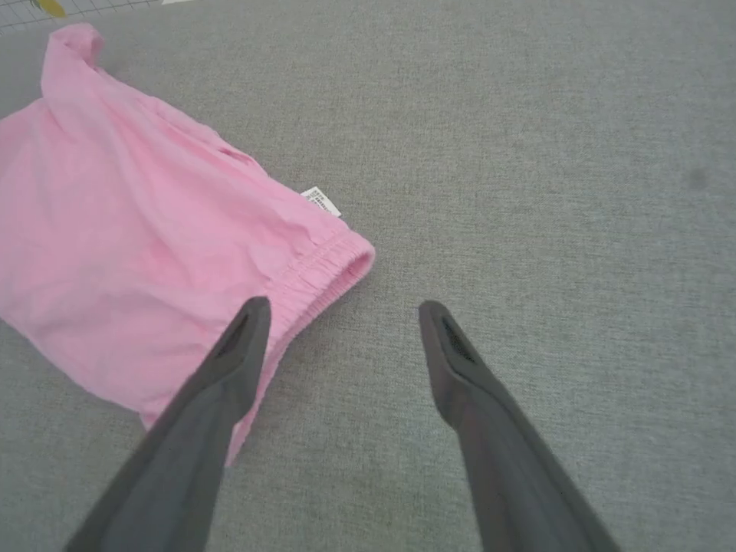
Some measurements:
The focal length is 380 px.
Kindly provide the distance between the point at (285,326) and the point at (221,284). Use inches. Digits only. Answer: 1.7
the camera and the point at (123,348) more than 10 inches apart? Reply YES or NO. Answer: NO.
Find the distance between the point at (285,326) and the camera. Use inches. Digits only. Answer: 6.1
